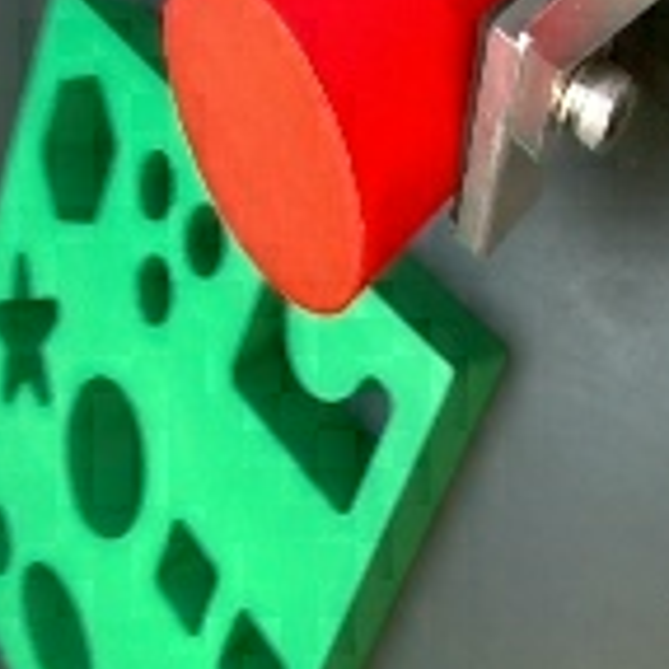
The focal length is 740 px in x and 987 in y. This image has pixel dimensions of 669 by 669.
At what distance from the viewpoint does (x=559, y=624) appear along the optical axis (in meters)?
0.27

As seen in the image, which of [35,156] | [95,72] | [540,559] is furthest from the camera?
[35,156]

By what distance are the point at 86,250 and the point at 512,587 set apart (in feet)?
0.67

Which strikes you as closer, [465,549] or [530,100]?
[530,100]

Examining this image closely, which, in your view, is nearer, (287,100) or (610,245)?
(287,100)

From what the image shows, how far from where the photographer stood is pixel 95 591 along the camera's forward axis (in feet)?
1.08

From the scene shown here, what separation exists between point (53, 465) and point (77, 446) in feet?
0.04

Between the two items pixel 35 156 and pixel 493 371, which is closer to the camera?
pixel 493 371

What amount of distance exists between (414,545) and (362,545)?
0.147 ft

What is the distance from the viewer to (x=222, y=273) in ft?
0.91

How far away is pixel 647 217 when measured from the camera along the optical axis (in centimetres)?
24.1

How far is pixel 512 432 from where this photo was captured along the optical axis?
0.891 ft

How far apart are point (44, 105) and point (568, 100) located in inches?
11.34

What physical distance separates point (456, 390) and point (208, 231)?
0.384 feet

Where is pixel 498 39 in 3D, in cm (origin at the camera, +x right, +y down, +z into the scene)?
(2.4, -3.3, 10.5)

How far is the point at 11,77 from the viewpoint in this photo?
1.293 feet

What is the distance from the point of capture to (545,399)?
0.26 metres

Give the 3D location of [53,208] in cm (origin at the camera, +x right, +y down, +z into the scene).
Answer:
(-12.9, -4.4, 33.4)

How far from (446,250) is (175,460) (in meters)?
0.12

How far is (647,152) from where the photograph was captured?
23.9 cm

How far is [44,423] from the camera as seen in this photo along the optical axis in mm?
344

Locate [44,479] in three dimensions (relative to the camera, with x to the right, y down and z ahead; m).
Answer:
(-0.135, 0.050, 0.346)

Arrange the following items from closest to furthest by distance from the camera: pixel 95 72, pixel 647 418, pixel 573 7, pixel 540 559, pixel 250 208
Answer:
1. pixel 573 7
2. pixel 250 208
3. pixel 647 418
4. pixel 540 559
5. pixel 95 72
